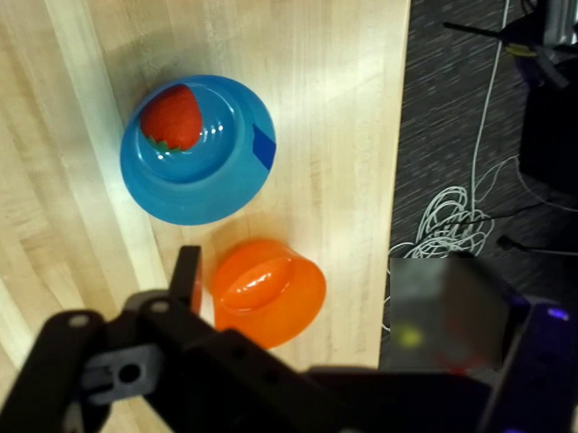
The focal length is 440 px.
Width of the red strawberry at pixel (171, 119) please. I'd say 43 mm.
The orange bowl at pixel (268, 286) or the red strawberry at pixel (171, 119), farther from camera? The farther one is the orange bowl.
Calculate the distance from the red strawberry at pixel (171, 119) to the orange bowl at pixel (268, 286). roughly 237 mm
